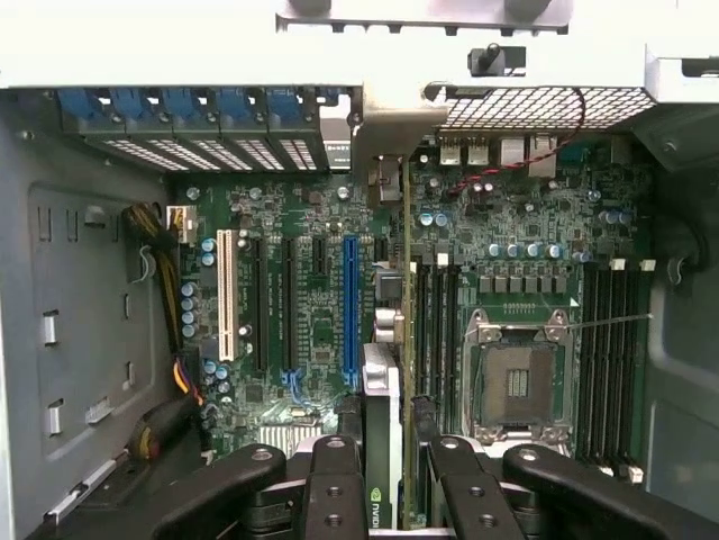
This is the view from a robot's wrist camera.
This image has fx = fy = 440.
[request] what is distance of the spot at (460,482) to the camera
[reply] 88 millimeters
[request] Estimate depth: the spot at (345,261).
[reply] 295 millimeters
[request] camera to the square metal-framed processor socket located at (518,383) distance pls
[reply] 305 millimeters
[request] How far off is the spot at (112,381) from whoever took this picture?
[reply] 229 millimeters
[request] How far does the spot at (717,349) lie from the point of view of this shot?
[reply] 252 millimeters
